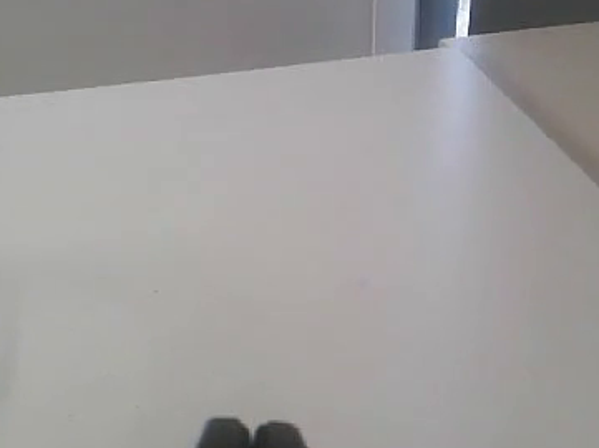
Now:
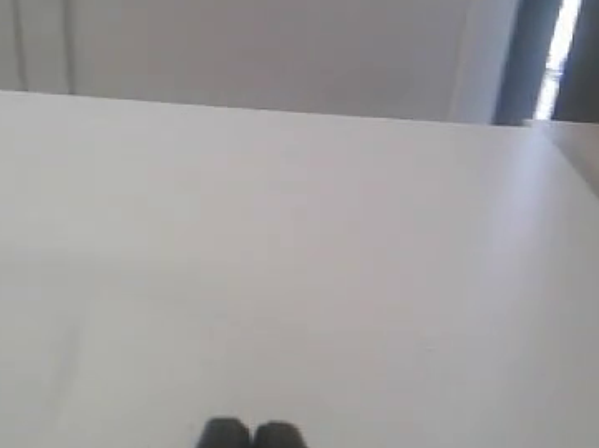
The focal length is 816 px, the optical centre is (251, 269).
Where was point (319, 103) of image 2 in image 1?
[241, 58]
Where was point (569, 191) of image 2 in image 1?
[490, 100]
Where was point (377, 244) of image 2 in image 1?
[305, 190]
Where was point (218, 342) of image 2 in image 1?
[155, 320]
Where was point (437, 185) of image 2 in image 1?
[358, 119]
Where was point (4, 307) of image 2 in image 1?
out of view
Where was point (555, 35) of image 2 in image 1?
out of view
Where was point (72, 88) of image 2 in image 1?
out of view
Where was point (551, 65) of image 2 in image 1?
out of view
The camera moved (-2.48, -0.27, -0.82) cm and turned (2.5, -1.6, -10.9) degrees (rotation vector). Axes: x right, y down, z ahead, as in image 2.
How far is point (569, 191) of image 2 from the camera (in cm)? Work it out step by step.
In image 1: (490, 100)
Lens distortion: small
Corrected for the turn = (490, 100) rotated by (-2.5, 1.6, 10.9) degrees = (538, 186)
Disparity in x = 538 - 569 = -31 px
Pixels from centre = 538 - 251 = 287 px
Depth = (focal length * move right - pixels from centre * move ahead) / disparity = (816 * (-2.48) - 287 * (-0.82)) / (-31) = (-2023.68 - (-235.34)) / (-31) = -1788.34 / (-31) = 57.7 cm
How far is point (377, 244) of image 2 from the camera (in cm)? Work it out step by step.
In image 1: (305, 190)
Lens distortion: small
Corrected for the turn = (305, 190) rotated by (-2.5, 1.6, 10.9) degrees = (338, 239)
Disparity in x = 338 - 377 = -39 px
Pixels from centre = 338 - 251 = 87 px
Depth = (focal length * move right - pixels from centre * move ahead) / disparity = (816 * (-2.48) - 87 * (-0.82)) / (-39) = (-2023.68 - (-71.34)) / (-39) = -1952.34 / (-39) = 50.1 cm
